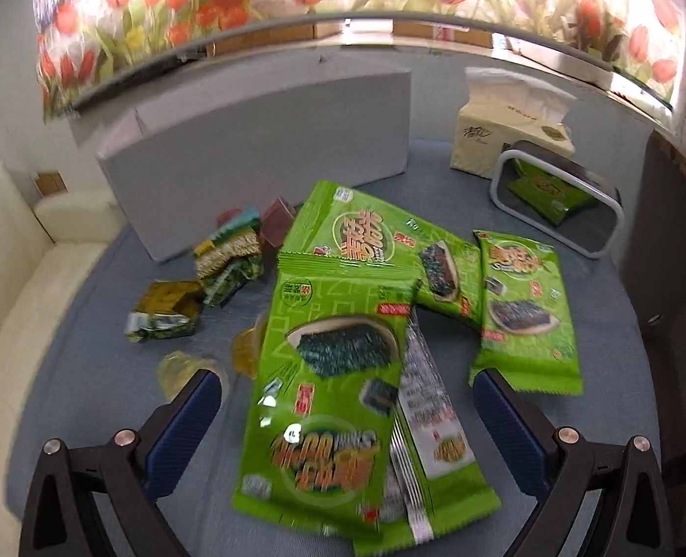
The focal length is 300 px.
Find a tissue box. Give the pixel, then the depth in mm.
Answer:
(510, 138), 257 mm

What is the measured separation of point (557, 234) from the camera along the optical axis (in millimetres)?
240

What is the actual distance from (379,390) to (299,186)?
0.684 feet

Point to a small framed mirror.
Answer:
(557, 206)

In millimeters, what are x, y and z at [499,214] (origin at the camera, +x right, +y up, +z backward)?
(157, 65, -272)

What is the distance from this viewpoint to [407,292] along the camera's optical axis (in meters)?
0.15

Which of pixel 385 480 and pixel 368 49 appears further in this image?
pixel 368 49

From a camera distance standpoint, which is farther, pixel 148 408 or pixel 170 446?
pixel 148 408

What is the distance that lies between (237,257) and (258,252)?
0.053ft

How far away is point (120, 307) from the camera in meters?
0.22

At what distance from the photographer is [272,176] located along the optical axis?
25.4 centimetres

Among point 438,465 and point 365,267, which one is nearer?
point 438,465

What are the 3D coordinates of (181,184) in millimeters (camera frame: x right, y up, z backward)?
(-132, 77, -214)

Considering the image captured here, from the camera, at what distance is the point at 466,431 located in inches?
5.88

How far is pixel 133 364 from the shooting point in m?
0.19

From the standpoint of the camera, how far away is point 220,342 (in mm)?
199

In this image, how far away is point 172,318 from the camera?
0.19 meters

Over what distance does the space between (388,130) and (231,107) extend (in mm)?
154

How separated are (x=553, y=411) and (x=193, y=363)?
0.23 m
